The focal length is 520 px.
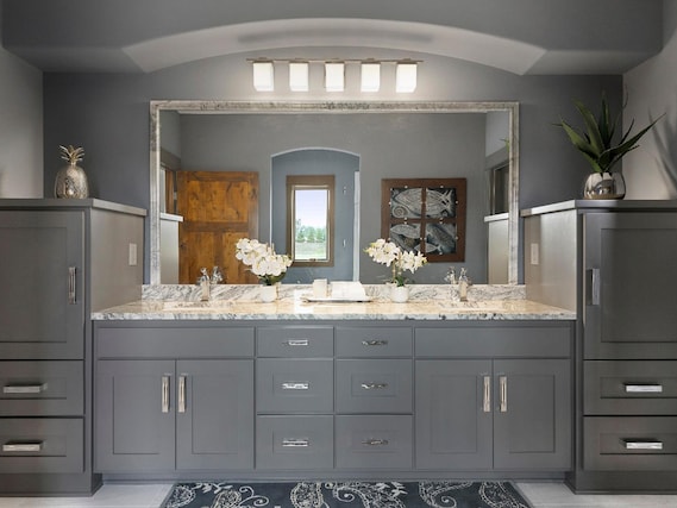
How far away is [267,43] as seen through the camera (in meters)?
2.86

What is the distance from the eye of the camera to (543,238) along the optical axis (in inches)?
108

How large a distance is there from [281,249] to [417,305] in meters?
0.82

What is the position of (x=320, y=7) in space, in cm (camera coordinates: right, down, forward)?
(-9, -122, 259)

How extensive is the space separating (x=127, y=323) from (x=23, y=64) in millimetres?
1541

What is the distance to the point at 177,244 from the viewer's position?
9.66 feet

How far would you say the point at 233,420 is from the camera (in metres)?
2.38

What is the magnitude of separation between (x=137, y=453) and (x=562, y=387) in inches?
77.3

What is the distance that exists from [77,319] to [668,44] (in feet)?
10.2

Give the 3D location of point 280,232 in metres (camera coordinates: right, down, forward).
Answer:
(-0.33, -0.12, 2.95)

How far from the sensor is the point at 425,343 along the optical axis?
2.40 meters

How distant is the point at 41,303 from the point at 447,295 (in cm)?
206

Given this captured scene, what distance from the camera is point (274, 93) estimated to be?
9.70 feet

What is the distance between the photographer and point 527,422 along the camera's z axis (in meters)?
2.41

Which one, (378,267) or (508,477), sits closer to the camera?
(508,477)

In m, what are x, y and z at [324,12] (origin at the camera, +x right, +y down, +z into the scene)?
(-0.07, -1.19, 2.59)

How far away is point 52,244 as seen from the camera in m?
2.31

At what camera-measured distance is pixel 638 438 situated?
240 centimetres

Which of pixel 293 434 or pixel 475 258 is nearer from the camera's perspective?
pixel 293 434

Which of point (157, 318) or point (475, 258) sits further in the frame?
point (475, 258)

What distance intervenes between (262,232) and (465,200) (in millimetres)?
1164
